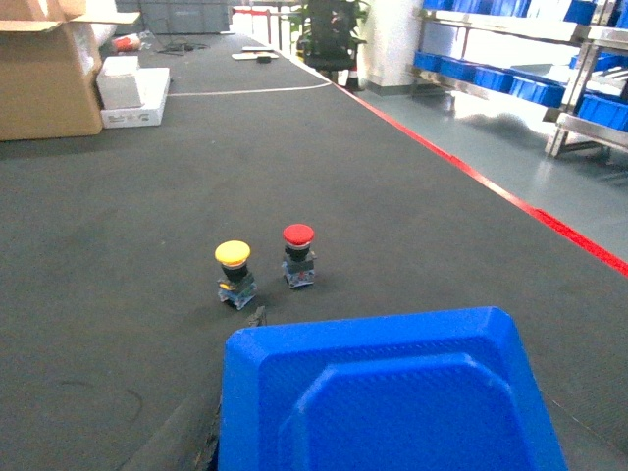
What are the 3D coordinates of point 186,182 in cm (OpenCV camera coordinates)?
(-27.2, -12.6, 78.6)

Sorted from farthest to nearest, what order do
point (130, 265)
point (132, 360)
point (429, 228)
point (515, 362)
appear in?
1. point (429, 228)
2. point (130, 265)
3. point (132, 360)
4. point (515, 362)

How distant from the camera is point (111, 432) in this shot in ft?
1.163

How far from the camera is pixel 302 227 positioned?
49.5cm

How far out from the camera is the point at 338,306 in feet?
1.623

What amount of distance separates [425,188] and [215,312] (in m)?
0.495

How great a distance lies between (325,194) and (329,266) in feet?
0.751

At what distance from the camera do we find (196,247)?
0.595 meters

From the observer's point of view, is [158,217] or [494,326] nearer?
[494,326]

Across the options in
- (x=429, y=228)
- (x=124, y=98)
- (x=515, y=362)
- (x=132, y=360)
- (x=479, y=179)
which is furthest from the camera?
(x=124, y=98)

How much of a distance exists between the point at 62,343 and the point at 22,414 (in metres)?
0.085

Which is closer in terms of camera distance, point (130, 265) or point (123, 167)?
point (130, 265)

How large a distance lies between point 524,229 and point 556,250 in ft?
0.226

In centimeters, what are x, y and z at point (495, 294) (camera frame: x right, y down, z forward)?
(22.6, 6.5, 52.5)

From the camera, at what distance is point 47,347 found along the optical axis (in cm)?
43.2

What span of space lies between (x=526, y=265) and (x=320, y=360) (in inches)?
23.48

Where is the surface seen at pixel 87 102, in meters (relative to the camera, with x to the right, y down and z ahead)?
(-0.560, -0.340, 0.935)

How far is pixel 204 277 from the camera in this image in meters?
0.535

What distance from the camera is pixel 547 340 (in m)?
0.461

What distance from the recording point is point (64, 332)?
45.0cm

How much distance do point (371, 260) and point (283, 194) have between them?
9.91 inches

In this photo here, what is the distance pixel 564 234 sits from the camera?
660 millimetres

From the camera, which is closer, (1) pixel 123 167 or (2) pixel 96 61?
(1) pixel 123 167
